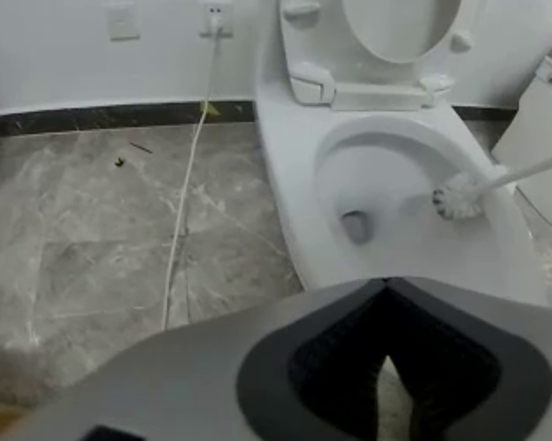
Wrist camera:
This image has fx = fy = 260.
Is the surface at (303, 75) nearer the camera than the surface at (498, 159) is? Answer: Yes.
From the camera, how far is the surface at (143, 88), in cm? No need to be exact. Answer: 75
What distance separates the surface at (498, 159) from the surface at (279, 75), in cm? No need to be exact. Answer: 105
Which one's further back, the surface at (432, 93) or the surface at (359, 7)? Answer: surface at (432, 93)
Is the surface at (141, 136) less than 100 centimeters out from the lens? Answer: Yes.
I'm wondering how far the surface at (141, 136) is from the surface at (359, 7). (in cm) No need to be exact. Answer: 79
